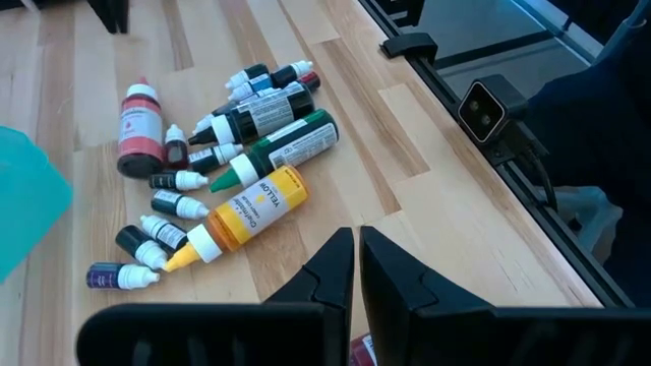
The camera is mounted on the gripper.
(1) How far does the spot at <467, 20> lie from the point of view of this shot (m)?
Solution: 1.896 metres
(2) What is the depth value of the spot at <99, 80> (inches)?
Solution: 14.5 inches
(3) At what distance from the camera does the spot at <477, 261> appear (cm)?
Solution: 25.7 centimetres
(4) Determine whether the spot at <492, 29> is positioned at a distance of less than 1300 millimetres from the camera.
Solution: nope
